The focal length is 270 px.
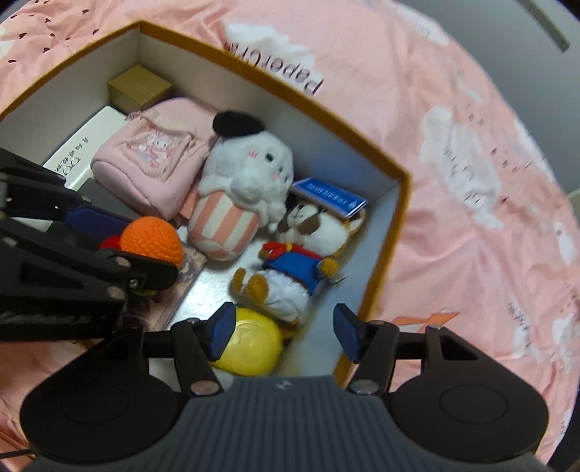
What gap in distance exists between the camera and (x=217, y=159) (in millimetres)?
203

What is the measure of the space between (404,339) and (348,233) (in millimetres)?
142

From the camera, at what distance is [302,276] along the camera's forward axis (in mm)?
207

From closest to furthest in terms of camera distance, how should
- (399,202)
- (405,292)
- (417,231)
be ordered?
(399,202)
(405,292)
(417,231)

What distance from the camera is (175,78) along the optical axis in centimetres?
21.7

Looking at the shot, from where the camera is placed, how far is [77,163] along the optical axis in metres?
0.191

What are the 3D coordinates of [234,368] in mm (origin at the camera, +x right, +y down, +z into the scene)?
(-42, 101, 202)

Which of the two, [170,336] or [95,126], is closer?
[170,336]

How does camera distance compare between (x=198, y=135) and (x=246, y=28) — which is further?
(x=246, y=28)

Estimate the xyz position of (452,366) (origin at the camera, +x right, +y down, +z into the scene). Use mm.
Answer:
(46, 33, 59)

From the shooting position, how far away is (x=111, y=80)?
0.645 feet

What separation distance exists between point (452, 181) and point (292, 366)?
35.7 centimetres

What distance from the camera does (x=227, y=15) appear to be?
11.10 inches

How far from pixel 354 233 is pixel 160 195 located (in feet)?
0.547

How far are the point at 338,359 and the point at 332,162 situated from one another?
162 mm

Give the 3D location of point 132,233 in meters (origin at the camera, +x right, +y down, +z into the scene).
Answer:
(-0.091, -0.006, 0.144)

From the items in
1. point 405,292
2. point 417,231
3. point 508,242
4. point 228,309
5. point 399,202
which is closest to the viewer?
point 228,309

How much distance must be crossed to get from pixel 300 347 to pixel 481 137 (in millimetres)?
447

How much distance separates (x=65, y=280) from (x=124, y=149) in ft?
0.534

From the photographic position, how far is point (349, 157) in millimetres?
216

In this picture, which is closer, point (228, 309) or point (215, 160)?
point (228, 309)

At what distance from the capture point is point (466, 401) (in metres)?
0.044

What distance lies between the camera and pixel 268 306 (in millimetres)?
203
